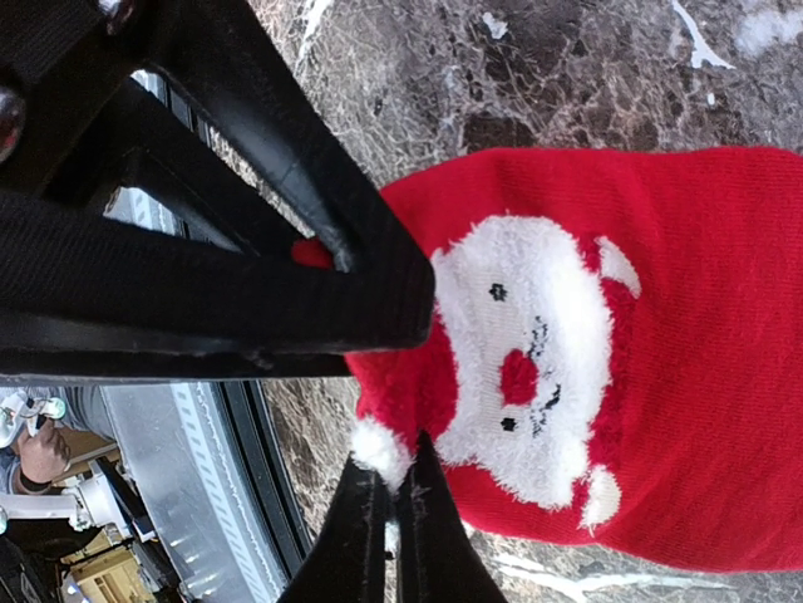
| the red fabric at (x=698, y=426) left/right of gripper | right |
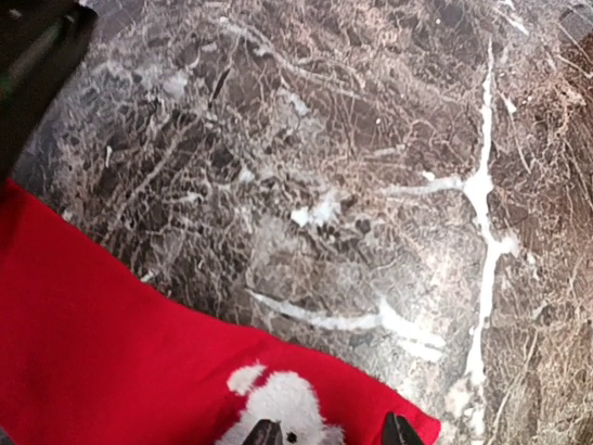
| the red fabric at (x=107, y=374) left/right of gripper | left |
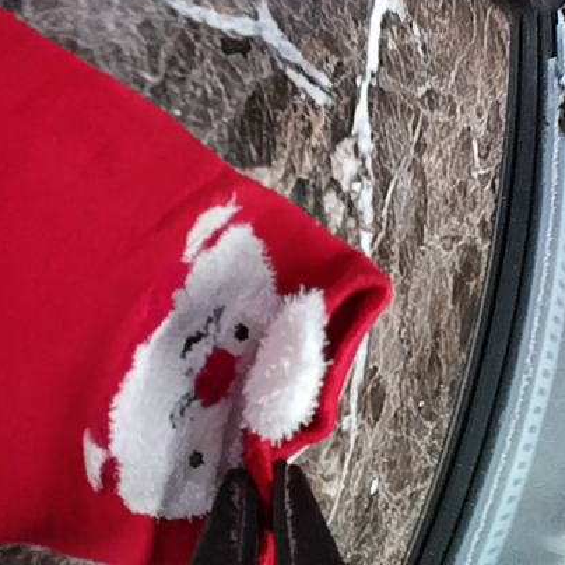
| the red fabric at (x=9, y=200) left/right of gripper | left |
